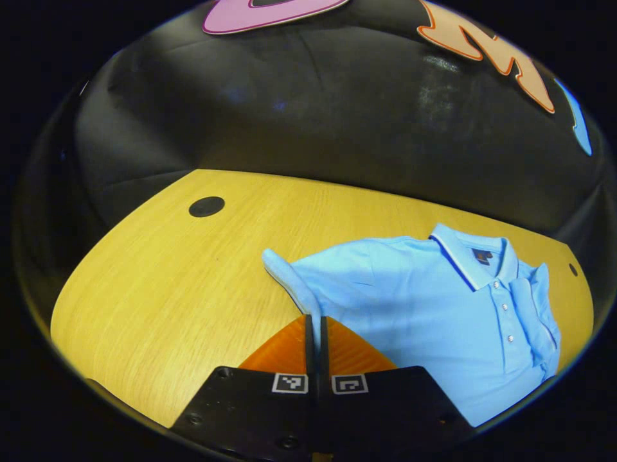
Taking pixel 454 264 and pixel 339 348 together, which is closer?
pixel 339 348

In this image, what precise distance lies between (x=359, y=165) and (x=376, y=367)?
28.8 centimetres

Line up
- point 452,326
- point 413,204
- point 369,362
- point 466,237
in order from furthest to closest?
point 413,204, point 466,237, point 452,326, point 369,362

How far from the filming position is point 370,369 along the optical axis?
0.234ft

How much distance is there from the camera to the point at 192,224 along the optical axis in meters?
0.227

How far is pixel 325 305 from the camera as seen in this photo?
0.155 metres

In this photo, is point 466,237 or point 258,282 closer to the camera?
point 258,282

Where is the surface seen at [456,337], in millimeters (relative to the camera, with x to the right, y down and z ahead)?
(129, 106, 122)

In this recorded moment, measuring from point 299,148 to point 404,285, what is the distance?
252 millimetres

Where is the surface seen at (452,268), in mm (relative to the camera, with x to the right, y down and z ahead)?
(163, 48, 189)

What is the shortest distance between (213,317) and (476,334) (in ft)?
0.779

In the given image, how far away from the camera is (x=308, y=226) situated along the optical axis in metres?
0.234

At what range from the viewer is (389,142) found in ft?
0.822

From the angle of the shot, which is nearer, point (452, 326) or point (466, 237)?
point (452, 326)

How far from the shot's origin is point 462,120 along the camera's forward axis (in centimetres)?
19.0

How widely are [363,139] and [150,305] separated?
0.338 m

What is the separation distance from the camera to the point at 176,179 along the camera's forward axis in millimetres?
354

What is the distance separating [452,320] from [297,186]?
284 millimetres

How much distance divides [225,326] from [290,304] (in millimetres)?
57

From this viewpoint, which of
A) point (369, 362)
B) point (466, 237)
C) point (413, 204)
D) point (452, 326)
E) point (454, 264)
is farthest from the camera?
point (413, 204)

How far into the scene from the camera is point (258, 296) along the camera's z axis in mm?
158

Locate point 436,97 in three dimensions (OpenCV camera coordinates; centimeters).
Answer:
(17.0, -20.8, 17.9)

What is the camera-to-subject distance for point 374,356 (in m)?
0.083
